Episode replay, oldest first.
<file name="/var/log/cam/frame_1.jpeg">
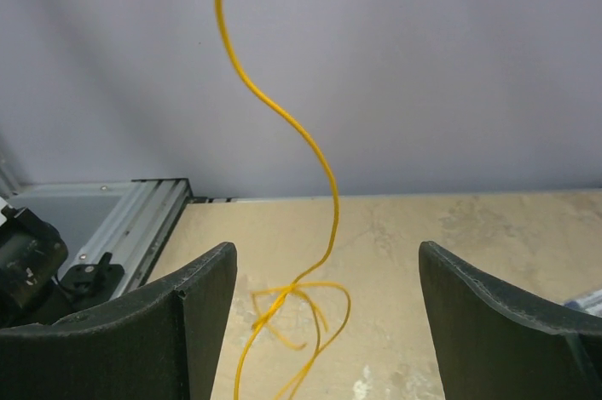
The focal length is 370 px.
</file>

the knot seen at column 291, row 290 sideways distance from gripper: 4.5 cm to the left.
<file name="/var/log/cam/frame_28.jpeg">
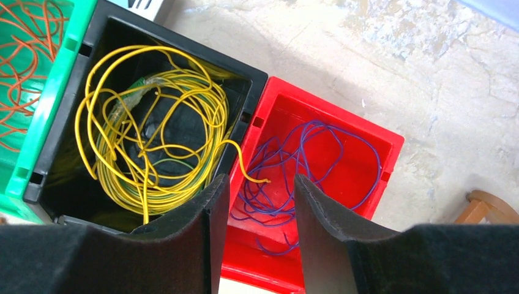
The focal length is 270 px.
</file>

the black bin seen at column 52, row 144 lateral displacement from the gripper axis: 13.7 cm to the left.
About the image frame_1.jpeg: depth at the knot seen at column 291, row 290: 43.0 cm.
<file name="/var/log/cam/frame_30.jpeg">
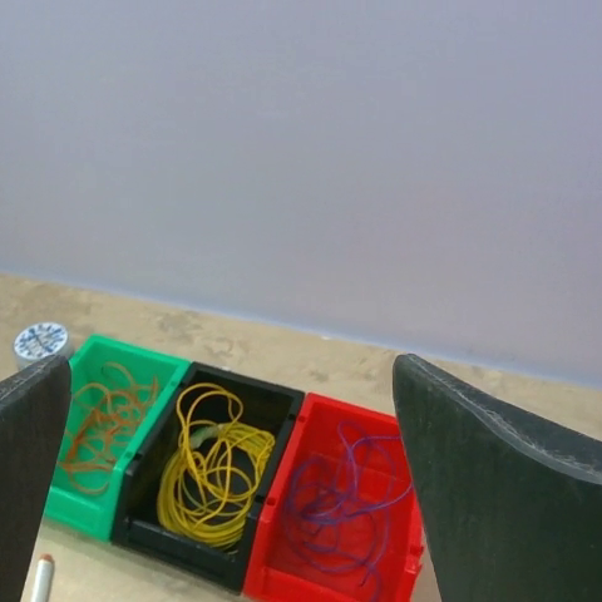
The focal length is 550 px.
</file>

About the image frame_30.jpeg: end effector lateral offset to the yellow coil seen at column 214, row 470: 1.9 cm to the left.
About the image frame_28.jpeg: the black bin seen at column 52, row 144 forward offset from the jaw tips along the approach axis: 2.9 cm.
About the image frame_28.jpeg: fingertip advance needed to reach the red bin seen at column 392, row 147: 5.2 cm.
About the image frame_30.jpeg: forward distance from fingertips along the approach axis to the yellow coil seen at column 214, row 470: 12.0 cm.
